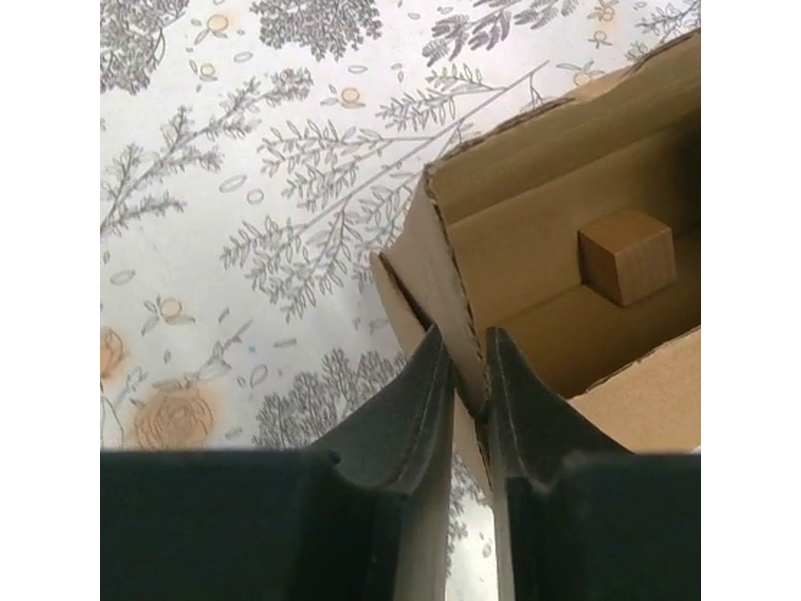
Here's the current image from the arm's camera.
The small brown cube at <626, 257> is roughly 3.6 cm across.
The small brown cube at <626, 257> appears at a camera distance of 22.7 cm.
